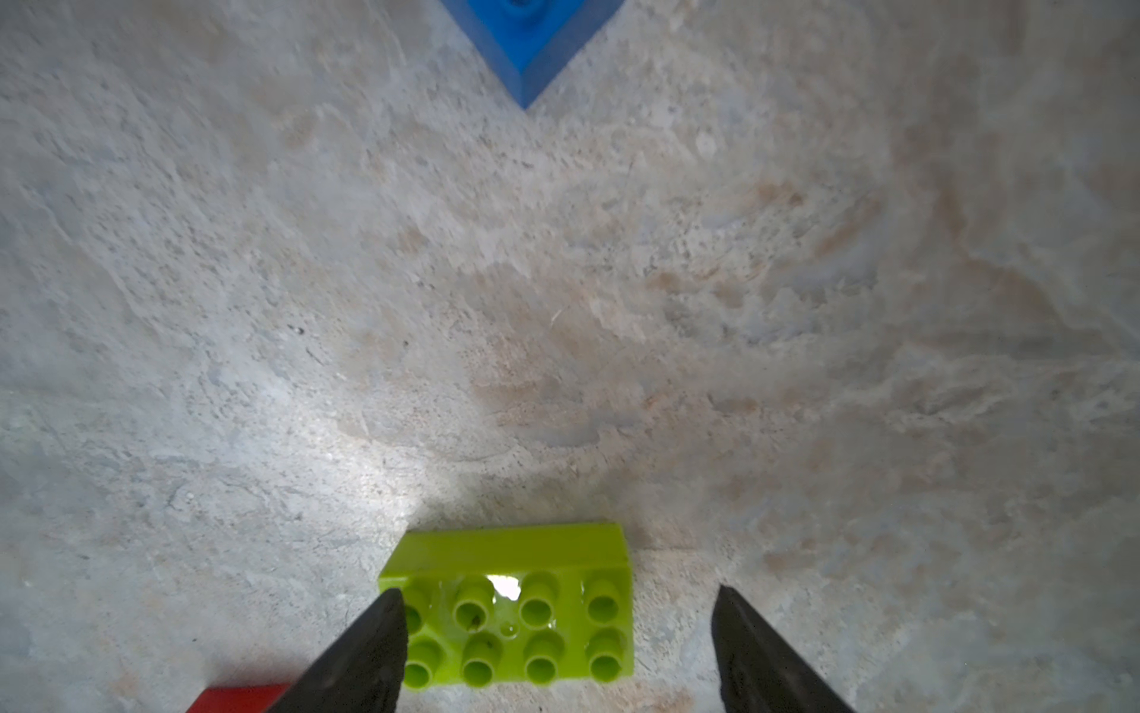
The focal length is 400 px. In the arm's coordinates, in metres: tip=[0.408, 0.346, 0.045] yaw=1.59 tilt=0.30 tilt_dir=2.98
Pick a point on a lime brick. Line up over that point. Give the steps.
Lime brick: pixel (513, 616)
Going straight down, the gripper lands at: (555, 584)
Error right in the image ≈ -0.010 m
Error up in the image ≈ -0.008 m
Image right, in the arm's axes = (cos(yaw), sin(yaw)) = (cos(1.59), sin(1.59)) = (-0.019, 1.000)
Image up, in the arm's axes = (-sin(yaw), cos(yaw)) = (-1.000, -0.019)
Move = error right × image right + error up × image up = -0.010 × (-0.019, 1.000) + (-0.008) × (-1.000, -0.019) = (0.008, -0.010) m
Target = tip + move = (0.408, 0.346) + (0.008, -0.010) = (0.416, 0.336) m
Length of the move = √(0.008² + (-0.010)²) = 0.013 m
Lined up already (within 0.02 m)? 0.013 < 0.02, so yes
